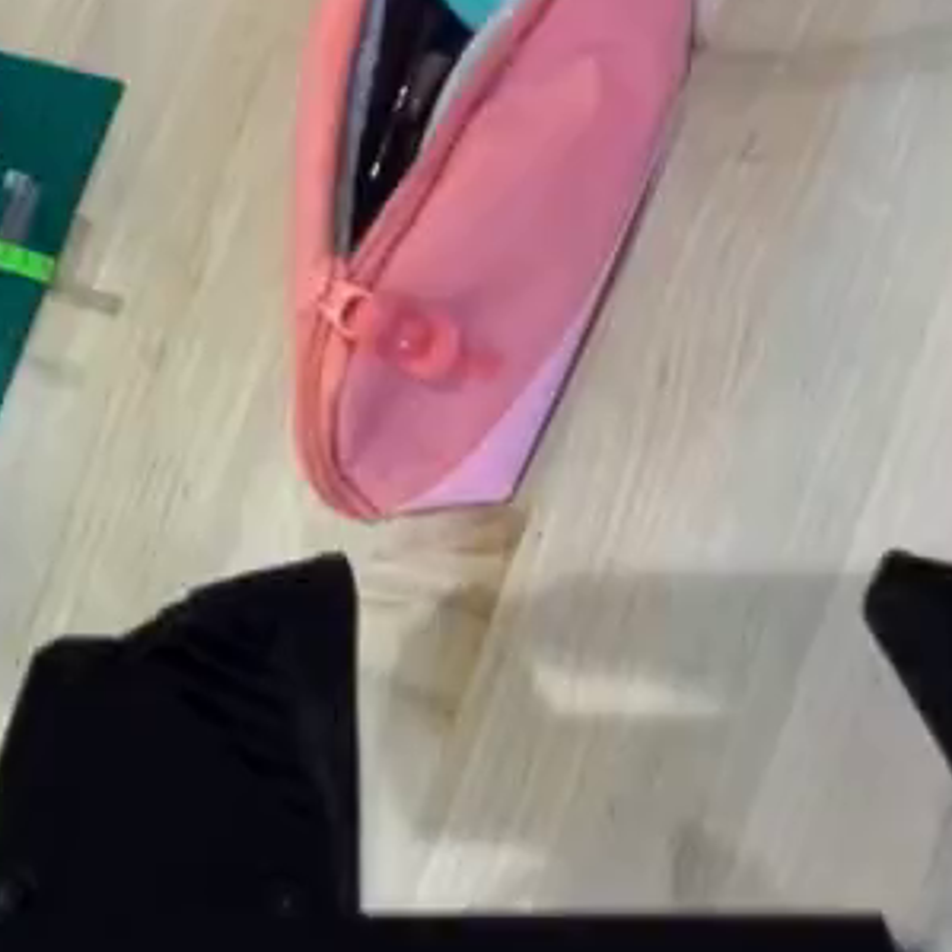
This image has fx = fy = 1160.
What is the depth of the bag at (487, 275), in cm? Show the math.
True size ~ 14.2 cm
Opposite edges: (476, 504), (501, 1)
Apparent size = sqrt((501 - 476)**2 + (504 - 1)**2) = 504 px
Distance = focal length * true size / apparent size = 1160 * 14.2 / 504 = 32.7 cm
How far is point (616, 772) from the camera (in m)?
0.351
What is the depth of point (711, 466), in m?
0.356
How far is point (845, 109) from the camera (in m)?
0.359
